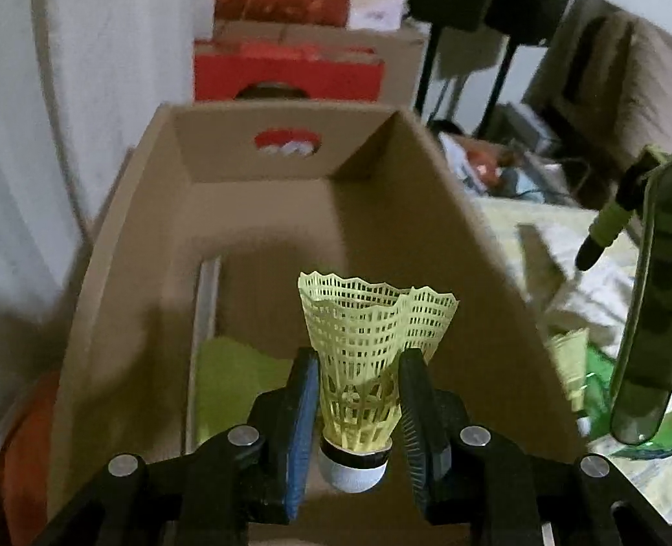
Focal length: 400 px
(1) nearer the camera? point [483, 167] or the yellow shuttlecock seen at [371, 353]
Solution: The yellow shuttlecock seen at [371, 353] is in front.
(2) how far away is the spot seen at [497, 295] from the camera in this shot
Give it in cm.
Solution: Close to 21 cm.
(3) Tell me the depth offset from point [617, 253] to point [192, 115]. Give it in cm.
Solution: My estimate is -9 cm.
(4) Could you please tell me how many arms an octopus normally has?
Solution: Eight arms
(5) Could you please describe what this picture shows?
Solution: A black two-fingered gripper holds a yellow shuttlecock with a white tip over an open cardboard box, with a cluttered room in the background.
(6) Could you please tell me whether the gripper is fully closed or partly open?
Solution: Partly open, holding something
